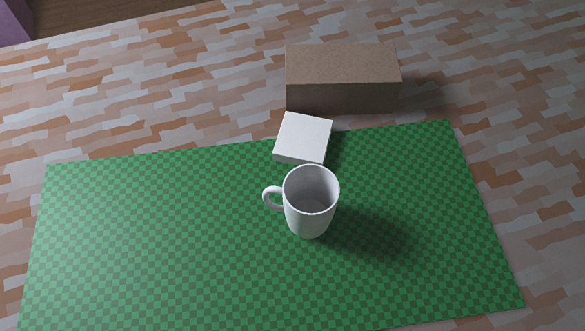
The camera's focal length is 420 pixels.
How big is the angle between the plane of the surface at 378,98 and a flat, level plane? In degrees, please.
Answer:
90
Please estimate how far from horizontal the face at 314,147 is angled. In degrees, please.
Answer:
0
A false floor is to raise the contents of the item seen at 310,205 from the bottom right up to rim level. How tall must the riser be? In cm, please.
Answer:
10
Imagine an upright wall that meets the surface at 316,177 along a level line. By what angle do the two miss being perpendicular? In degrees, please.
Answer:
89
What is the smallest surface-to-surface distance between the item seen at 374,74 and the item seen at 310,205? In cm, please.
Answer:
16
